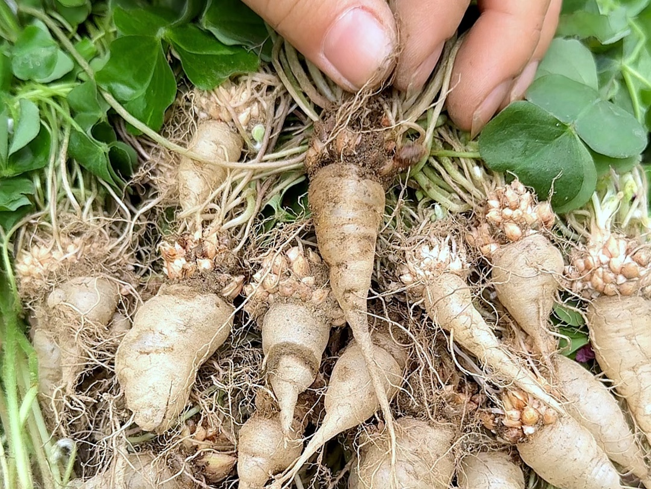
**Is the surface at (x=17, y=77) at less than 40 centimeters from the camera?**
Yes

**I want to know how far the oxalis leaf seen at (x=540, y=154) is from the camera.**
Approximately 17.0 centimeters

**how far between the oxalis leaf seen at (x=540, y=154) and the tan tuber root seen at (x=352, y=211)**
Approximately 4.6 centimeters

**The tapered root tuber seen at (x=169, y=351) closer than 9 centimeters to the lens?**
No

**Camera distance of the pale root crown seen at (x=292, y=284)?**
Approximately 16.7 centimeters

